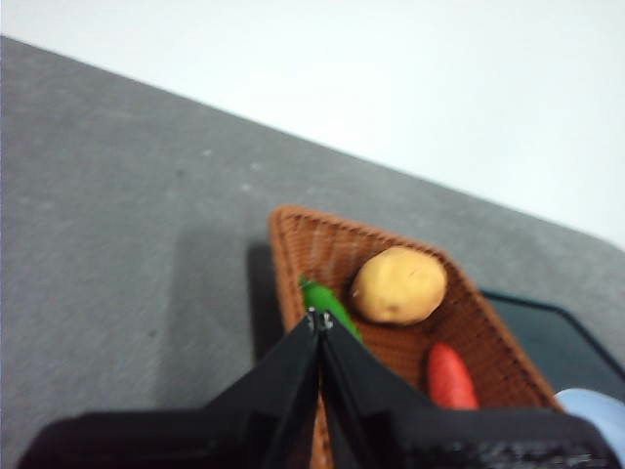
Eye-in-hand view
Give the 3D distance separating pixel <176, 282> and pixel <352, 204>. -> about 33.2 centimetres
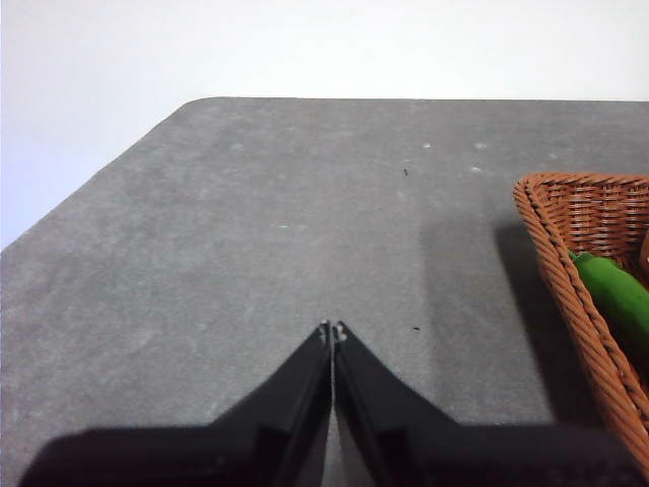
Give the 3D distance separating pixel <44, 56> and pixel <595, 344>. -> about 83.8 centimetres
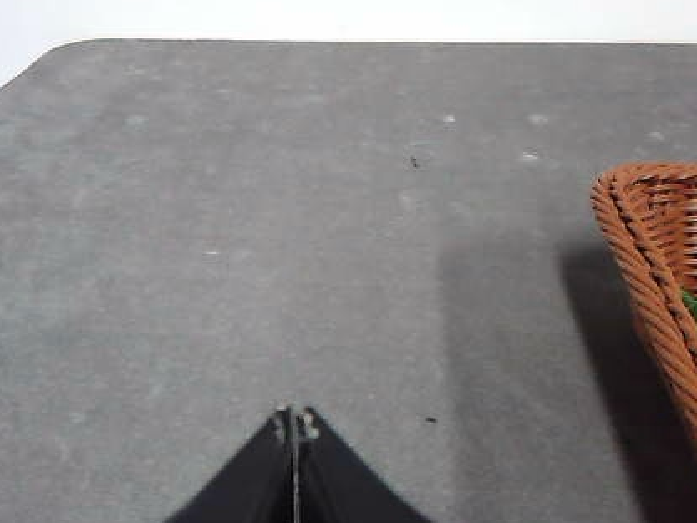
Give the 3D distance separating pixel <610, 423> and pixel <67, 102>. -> about 48.5 centimetres
